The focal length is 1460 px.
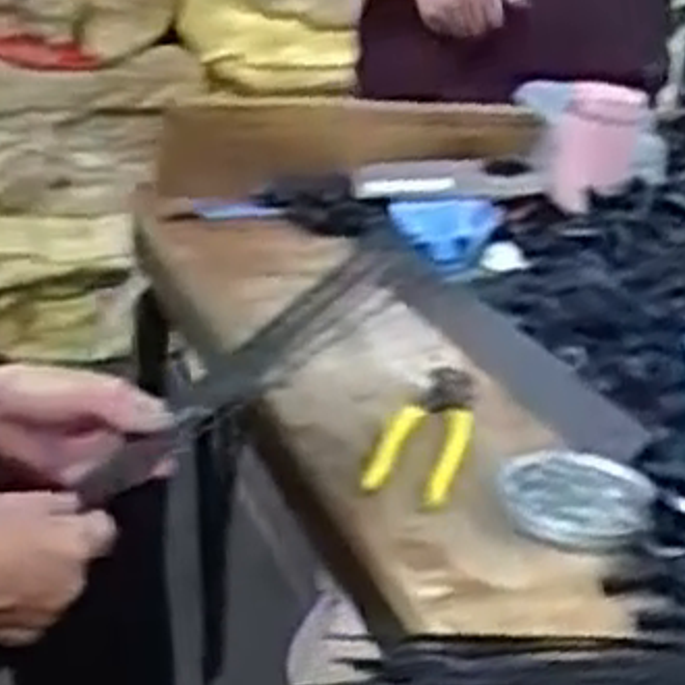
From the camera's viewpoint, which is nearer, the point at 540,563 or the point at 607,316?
the point at 540,563

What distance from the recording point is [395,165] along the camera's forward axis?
4.252 feet

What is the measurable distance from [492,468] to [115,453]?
0.240 meters

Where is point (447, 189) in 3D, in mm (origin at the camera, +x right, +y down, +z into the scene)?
(90, -131, 1241)

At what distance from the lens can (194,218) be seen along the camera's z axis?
3.995 feet

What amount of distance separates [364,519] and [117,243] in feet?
5.484

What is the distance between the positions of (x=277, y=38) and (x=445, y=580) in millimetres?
1614

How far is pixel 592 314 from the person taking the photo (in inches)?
40.84

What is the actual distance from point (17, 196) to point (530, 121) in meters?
1.313

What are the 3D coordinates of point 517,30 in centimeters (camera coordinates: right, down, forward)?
(21.9, -39.1, 179.5)

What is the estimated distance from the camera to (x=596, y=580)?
772 mm

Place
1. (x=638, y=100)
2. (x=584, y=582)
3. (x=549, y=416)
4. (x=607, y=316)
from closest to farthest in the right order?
1. (x=584, y=582)
2. (x=549, y=416)
3. (x=607, y=316)
4. (x=638, y=100)

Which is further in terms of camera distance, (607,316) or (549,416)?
(607,316)

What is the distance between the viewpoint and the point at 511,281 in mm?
1111

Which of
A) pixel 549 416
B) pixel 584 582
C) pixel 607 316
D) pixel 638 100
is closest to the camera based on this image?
pixel 584 582

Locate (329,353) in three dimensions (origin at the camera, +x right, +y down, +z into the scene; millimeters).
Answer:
(-9, 7, 994)

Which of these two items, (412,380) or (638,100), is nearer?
(412,380)

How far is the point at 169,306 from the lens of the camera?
115.5 centimetres

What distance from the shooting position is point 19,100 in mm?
2323

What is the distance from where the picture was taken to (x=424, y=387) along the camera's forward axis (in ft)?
3.137

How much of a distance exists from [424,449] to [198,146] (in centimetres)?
53.3

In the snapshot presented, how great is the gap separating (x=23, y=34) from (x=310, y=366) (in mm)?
1520

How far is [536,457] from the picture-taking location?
0.868 m
